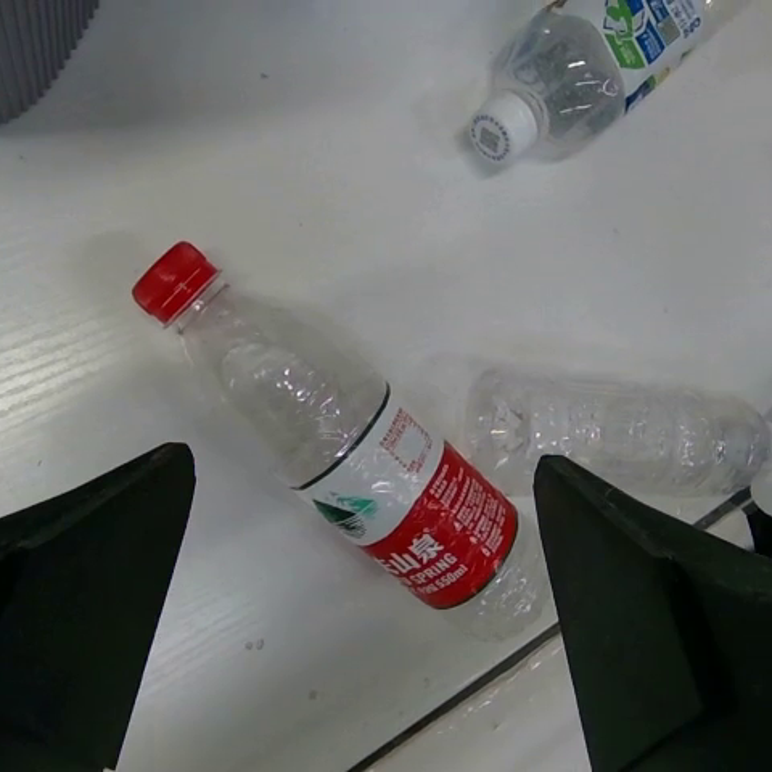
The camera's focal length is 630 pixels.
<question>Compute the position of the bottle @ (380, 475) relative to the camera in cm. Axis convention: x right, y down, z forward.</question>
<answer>(-0.2, 3.3, 25.0)</answer>
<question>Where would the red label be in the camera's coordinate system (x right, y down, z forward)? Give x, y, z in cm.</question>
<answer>(2.8, 6.3, 26.3)</answer>
